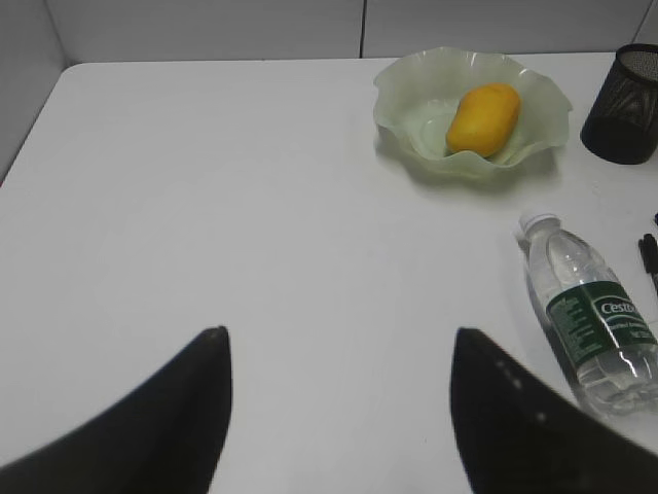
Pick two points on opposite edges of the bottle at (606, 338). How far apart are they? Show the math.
Real span: about 16.6 cm
Opposite edges: (544, 214), (641, 408)
Span in the image = sqrt((641 - 544)^2 + (408 - 214)^2) = 217 px
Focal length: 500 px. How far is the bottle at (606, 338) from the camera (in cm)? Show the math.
Distance = focal length * real span / span in the image = 500 * 16.6 / 217 = 38.2 cm
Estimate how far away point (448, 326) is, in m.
0.410
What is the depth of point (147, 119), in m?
0.593
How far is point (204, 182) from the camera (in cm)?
52.1
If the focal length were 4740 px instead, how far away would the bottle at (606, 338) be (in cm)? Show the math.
Distance = focal length * real span / span in the image = 4740 * 16.6 / 217 = 362.6 cm
